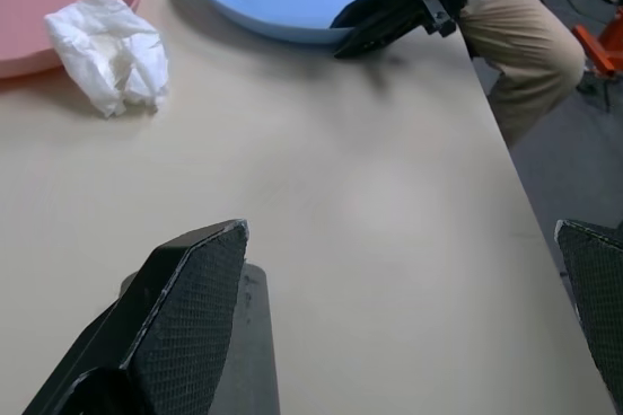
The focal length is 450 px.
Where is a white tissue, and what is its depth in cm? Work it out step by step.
Pixel: (111, 51)
Endpoints: (73, 77), (157, 34)
Size in pixels = √((157 − 73)² + (77 − 34)²) = 94 px
Real size ≈ 5.7 cm
Distance from the camera = focal length × real size ÷ size in pixels = 450 × 5.7 ÷ 94 = 27.3 cm
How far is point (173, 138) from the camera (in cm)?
27.1
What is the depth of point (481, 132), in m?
0.32
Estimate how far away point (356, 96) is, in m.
0.33
